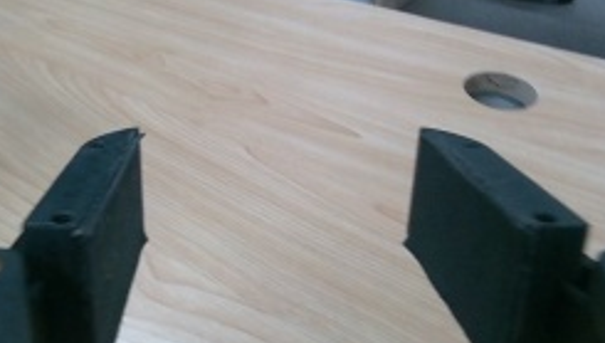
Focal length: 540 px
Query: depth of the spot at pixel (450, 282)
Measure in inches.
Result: 3.7 inches
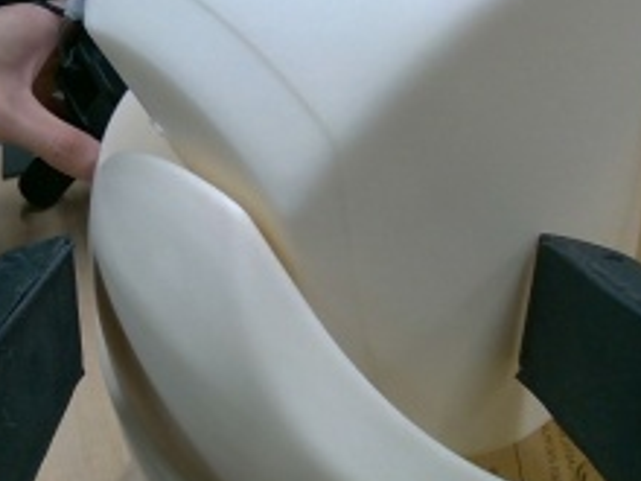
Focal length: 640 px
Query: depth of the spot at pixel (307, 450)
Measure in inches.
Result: 3.1 inches
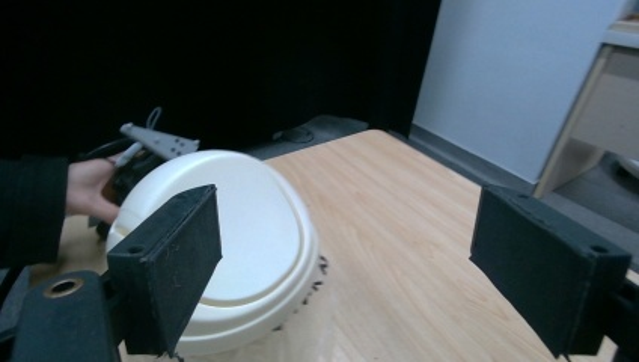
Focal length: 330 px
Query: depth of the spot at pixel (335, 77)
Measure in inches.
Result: 63.0 inches
